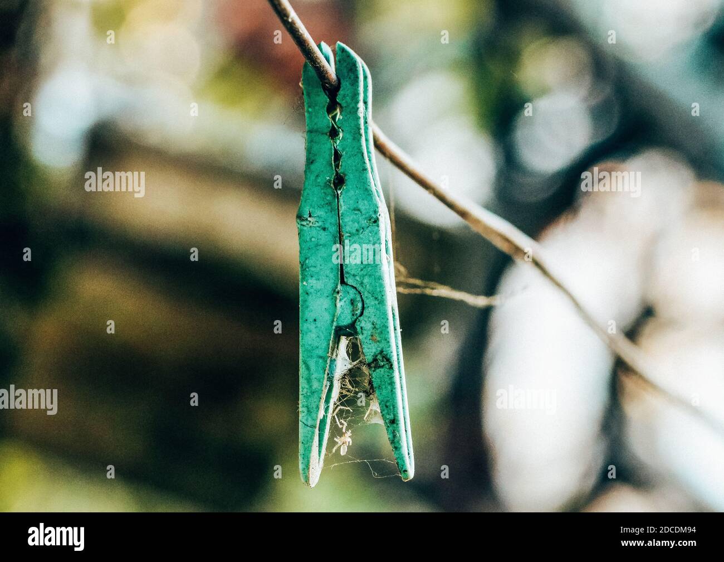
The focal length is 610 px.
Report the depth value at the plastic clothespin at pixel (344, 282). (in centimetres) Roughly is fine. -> 10 centimeters
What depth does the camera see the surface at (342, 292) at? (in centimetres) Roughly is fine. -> 10 centimeters
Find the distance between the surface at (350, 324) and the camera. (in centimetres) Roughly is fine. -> 10 centimeters
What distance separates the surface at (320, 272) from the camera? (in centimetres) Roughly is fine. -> 10 centimeters
